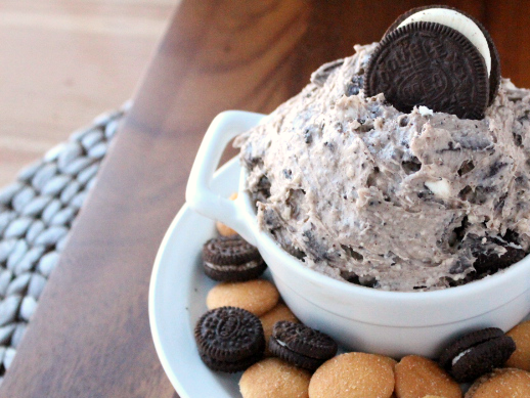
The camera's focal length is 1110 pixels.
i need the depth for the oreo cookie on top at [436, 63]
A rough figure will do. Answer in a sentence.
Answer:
The oreo cookie on top at [436, 63] sits about 406 mm away.
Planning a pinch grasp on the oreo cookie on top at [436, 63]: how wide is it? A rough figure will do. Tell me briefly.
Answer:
Around 47 mm, I'd say.
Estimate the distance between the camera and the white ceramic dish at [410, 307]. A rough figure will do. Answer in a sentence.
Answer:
It's 418 mm away.
